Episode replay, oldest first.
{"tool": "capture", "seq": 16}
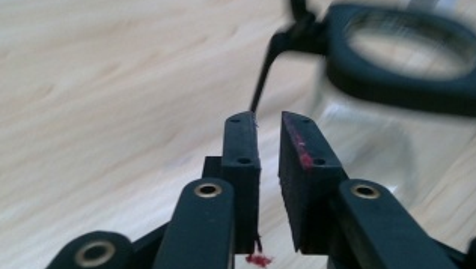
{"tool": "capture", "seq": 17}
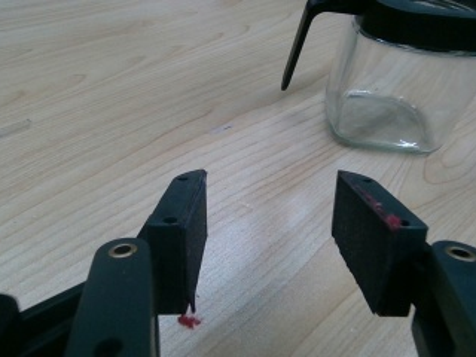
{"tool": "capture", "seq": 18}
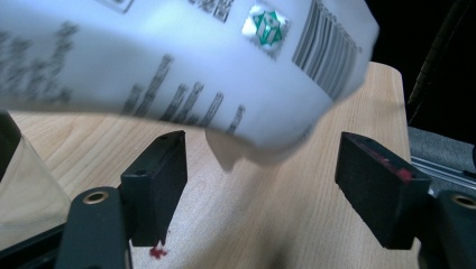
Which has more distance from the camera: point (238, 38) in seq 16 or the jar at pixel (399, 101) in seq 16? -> Point (238, 38) in seq 16.
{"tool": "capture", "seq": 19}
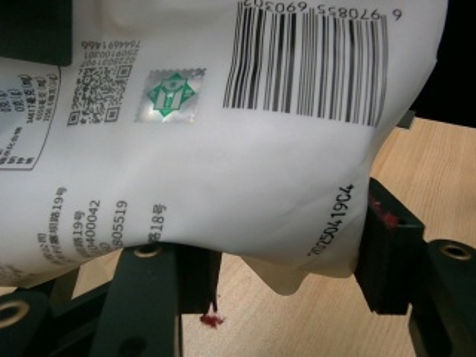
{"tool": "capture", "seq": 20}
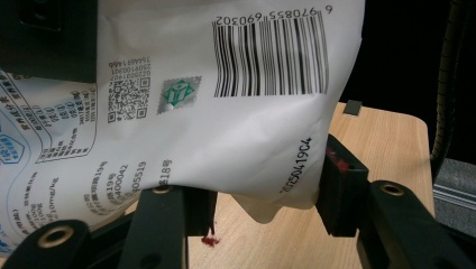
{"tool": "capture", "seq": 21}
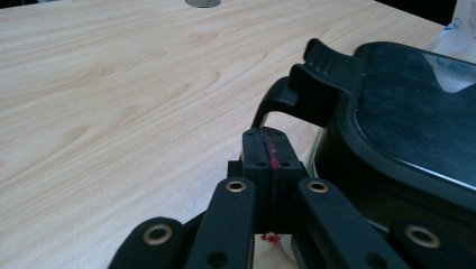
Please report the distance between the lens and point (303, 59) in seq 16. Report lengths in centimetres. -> Roughly 27.6 cm.
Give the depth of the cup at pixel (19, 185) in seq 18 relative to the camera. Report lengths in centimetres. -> Somewhere near 15.5 cm.
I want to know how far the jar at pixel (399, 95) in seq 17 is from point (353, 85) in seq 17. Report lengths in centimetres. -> Somewhere around 2.5 cm.
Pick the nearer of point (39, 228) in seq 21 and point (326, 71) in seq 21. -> Point (326, 71) in seq 21 is nearer the lens.
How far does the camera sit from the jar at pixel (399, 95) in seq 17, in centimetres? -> Approximately 17.3 cm.
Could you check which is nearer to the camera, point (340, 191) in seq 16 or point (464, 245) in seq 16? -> Point (340, 191) in seq 16, by the look of it.
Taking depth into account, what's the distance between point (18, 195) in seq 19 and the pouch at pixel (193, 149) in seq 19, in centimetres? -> Roughly 3.8 cm.
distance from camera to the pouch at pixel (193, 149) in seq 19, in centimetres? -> 6.3 cm or so.
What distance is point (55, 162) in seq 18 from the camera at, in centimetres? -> It's 17.0 cm away.
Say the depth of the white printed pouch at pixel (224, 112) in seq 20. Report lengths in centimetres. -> Approximately 6.9 cm.
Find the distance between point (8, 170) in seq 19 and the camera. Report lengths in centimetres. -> Approximately 7.0 cm.
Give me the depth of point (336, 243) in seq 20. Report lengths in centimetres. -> It's roughly 19.0 cm from the lens.
